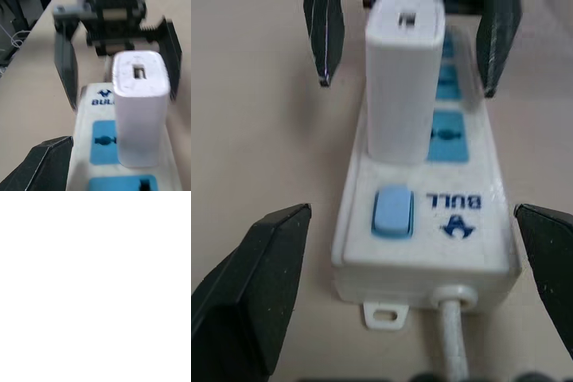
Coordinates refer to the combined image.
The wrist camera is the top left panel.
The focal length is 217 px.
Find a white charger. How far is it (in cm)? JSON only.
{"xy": [139, 108], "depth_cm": 9.1}
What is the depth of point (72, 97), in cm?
15.9
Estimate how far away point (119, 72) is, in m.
0.099
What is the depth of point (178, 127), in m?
0.160
